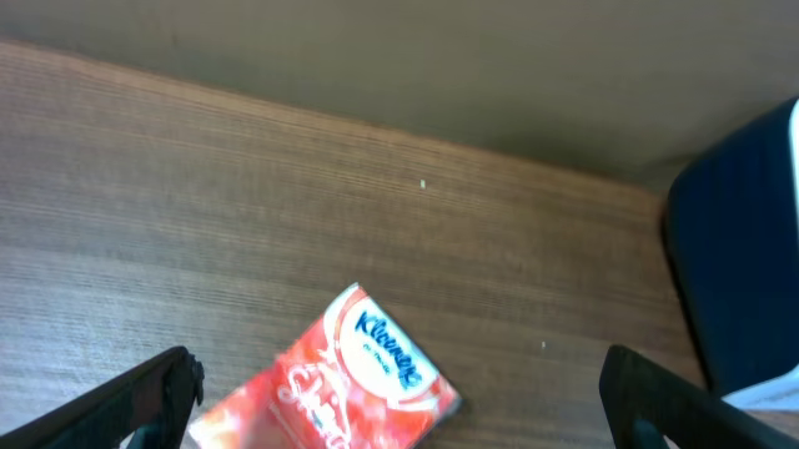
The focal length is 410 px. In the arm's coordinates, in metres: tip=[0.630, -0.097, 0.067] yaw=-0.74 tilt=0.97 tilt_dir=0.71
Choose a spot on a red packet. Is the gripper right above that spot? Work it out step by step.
Red packet: pixel (353, 393)
Spot straight below the gripper: (374, 390)
Gap right in the picture ≈ -0.006 m
Gap up in the picture ≈ -0.001 m
Picture right, in the arm's axes = (cos(yaw), sin(yaw)) = (cos(-0.74), sin(-0.74)) = (0.738, -0.674)
Picture up, in the arm's axes = (-sin(yaw), cos(yaw)) = (0.674, 0.738)
Move = gap right * picture right + gap up * picture up = -0.006 * (0.738, -0.674) + (-0.001) * (0.674, 0.738) = (-0.005, 0.003) m
Target = tip + move = (0.630, -0.097) + (-0.005, 0.003) = (0.625, -0.094) m
Distance to move = sqrt((-0.005)^2 + 0.003^2) = 0.006 m
Lined up (within 0.02 m)? 0.006 < 0.02, so yes
